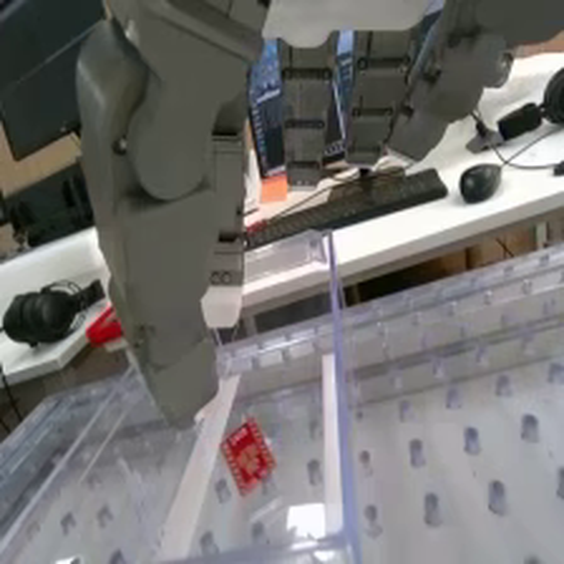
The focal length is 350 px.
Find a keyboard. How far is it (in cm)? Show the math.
Pixel: (376, 197)
Edges: (253, 229), (440, 178)
Apparent size = sqrt((440 - 253)^2 + (229 - 178)^2) = 194 px
Real size: about 45.3 cm
Distance from the camera = focal length * real size / apparent size = 350 * 45.3 / 194 = 81.7 cm
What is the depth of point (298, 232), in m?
0.75
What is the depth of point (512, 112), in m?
0.85
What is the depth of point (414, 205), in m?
0.68
